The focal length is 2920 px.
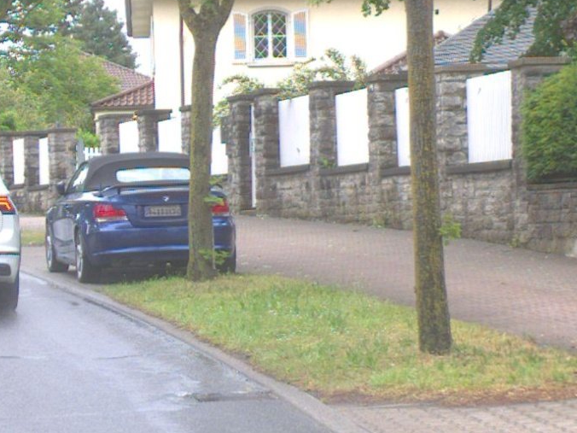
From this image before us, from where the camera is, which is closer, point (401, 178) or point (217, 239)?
point (217, 239)

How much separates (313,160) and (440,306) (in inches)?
877

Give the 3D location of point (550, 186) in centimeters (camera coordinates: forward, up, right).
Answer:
(3372, 34, 300)

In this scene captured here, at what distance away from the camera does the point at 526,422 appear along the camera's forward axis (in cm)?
1553

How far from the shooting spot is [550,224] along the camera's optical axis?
3381 cm

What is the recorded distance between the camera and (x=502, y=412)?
53.0 ft

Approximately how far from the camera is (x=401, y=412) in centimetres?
1647

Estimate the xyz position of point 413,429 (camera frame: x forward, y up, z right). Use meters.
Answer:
(15.47, -1.11, 0.66)

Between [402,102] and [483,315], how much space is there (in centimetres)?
1871

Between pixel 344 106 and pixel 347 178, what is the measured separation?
1.09 metres

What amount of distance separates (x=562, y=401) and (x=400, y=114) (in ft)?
80.3

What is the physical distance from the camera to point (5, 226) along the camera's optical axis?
85.2 ft

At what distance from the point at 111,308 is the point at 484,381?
926cm

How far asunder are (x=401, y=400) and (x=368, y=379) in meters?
0.84

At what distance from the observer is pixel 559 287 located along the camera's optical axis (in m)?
25.4

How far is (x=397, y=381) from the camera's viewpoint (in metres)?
17.8

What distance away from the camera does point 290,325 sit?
2208cm

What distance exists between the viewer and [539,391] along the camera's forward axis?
16.8 metres

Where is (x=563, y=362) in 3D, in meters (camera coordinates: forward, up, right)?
(17.60, -0.87, 1.64)
